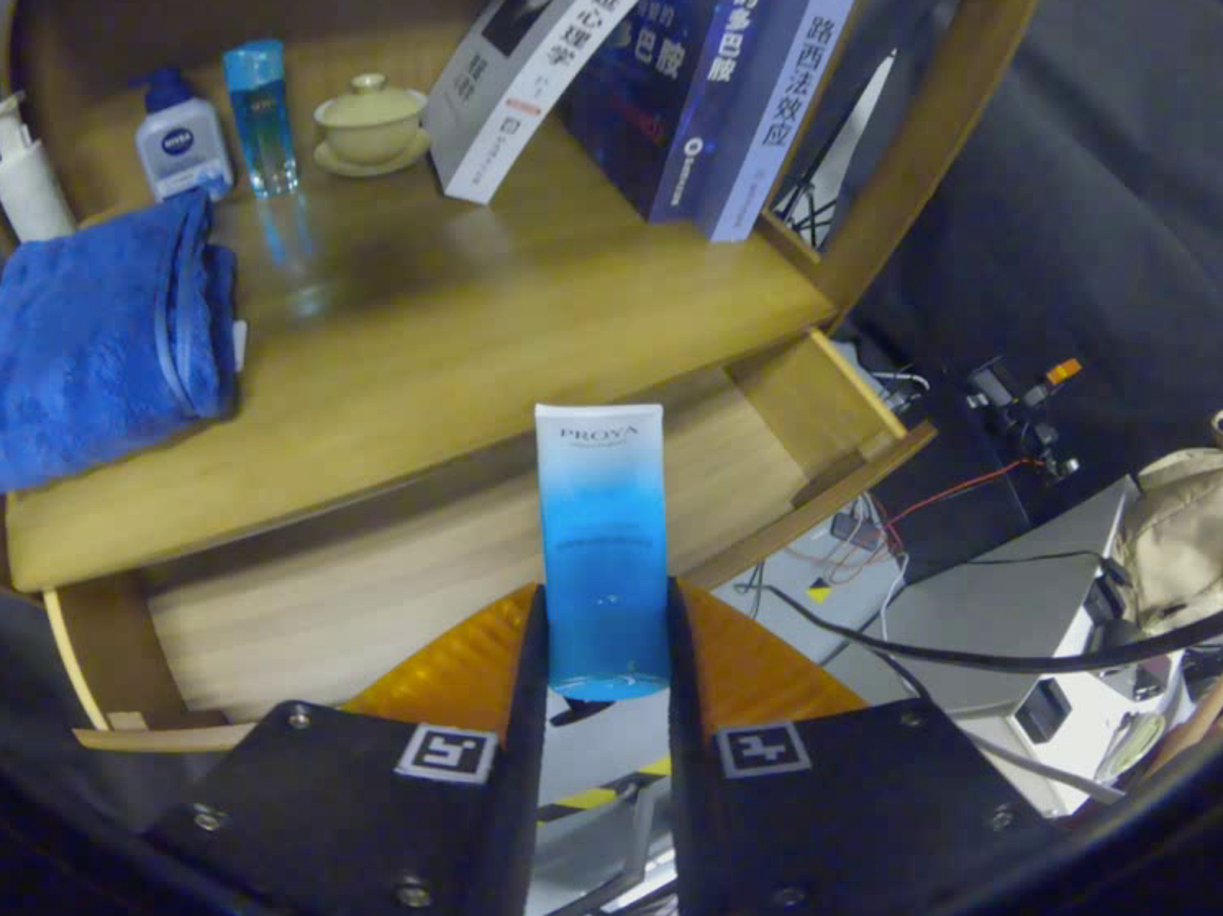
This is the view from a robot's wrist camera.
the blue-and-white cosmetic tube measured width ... 4 cm.
